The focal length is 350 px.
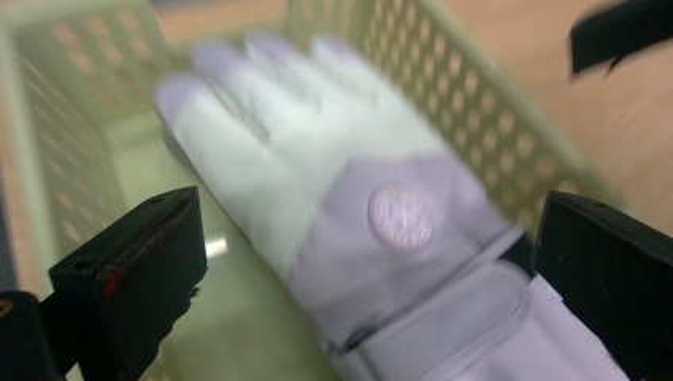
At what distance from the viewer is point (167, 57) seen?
0.207 meters

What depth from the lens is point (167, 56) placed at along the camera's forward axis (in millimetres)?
206

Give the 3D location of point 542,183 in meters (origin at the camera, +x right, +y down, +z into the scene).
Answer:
(0.104, -0.004, 0.173)

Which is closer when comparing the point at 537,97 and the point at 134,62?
the point at 134,62

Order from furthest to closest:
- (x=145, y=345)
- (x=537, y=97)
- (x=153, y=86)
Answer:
(x=537, y=97) → (x=153, y=86) → (x=145, y=345)

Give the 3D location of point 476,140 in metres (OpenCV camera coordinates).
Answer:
(0.081, -0.029, 0.200)

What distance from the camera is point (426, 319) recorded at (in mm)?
132

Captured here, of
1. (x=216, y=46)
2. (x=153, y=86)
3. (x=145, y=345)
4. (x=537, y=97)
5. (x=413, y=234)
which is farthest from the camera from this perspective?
(x=537, y=97)

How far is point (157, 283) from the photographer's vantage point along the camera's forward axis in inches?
2.65

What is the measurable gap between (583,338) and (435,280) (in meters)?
0.061

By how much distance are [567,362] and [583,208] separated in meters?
0.089

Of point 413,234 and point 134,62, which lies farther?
point 134,62

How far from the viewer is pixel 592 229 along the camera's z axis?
0.237ft

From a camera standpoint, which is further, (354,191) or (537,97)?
(537,97)

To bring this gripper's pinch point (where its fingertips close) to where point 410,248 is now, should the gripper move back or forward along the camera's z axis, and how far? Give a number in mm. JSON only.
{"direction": "forward", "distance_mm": 24}

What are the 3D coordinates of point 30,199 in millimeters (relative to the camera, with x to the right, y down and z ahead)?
(-108, 3, 120)

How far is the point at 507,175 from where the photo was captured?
19.0 centimetres

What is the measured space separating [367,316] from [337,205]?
46 mm

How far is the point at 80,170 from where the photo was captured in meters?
0.163

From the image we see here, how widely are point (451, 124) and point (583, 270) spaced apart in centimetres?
15.0

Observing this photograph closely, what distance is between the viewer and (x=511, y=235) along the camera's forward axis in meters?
0.152

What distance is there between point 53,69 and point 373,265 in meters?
0.188

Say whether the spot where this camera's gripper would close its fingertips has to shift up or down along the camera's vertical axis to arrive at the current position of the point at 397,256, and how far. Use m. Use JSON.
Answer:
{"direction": "down", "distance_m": 0.018}

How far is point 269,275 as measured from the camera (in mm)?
197

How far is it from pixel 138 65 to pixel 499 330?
0.754 ft

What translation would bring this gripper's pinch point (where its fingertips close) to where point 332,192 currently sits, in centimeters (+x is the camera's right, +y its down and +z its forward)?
(-1.1, -0.7, 2.7)

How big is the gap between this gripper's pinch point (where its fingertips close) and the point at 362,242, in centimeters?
2.5
